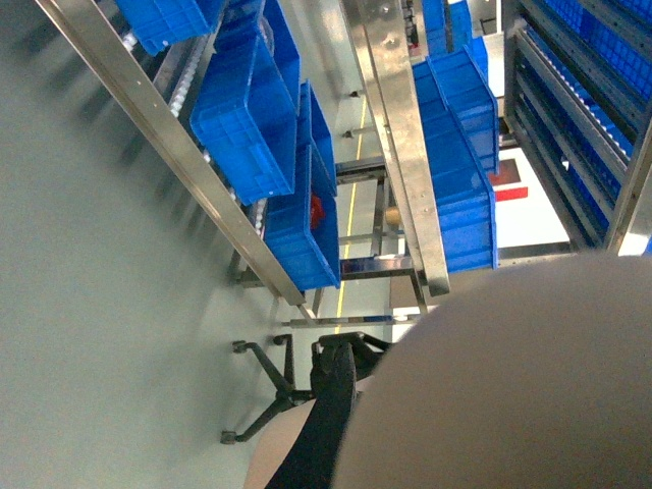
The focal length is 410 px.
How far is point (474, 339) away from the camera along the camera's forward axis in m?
0.067

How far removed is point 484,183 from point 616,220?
0.330 meters

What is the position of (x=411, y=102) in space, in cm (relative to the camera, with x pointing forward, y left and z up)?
(84.9, -15.3, 31.6)

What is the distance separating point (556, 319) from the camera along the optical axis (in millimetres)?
64

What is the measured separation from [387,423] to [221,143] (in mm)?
1114

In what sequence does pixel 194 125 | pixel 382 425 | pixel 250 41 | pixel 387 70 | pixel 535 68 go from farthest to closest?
1. pixel 535 68
2. pixel 250 41
3. pixel 194 125
4. pixel 387 70
5. pixel 382 425

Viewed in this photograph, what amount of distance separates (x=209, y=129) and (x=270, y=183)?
22.8 centimetres

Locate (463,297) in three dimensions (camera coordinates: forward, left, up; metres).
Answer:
(0.073, -0.022, -0.008)

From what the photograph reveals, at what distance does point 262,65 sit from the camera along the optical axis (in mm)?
1335

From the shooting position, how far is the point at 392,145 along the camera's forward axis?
3.080 ft

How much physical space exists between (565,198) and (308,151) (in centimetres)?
93.7

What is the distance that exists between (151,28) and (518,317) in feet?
3.499

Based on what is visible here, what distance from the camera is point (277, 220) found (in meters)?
1.367

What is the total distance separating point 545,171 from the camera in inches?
60.23

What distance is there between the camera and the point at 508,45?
166.3 cm

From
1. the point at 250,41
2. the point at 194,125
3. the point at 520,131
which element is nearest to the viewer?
the point at 194,125

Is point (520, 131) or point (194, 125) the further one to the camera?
point (520, 131)

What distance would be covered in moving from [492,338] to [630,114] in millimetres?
1238

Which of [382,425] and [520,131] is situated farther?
[520,131]

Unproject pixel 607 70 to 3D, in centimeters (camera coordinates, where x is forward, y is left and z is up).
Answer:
(111.3, -73.7, 50.2)

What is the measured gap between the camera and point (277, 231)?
4.361 feet

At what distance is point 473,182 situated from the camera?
1110 mm

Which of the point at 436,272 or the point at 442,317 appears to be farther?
the point at 436,272
